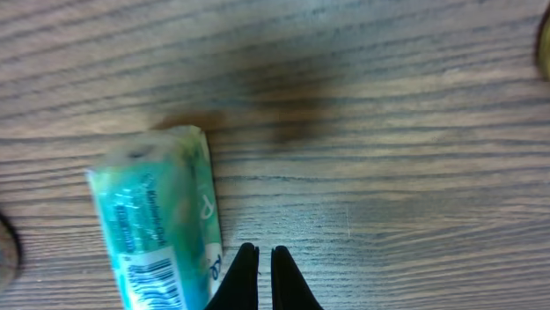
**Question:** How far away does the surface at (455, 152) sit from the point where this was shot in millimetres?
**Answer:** 125 mm

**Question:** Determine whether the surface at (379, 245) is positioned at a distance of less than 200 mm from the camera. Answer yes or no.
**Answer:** yes

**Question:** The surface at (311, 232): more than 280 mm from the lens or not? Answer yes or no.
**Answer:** no

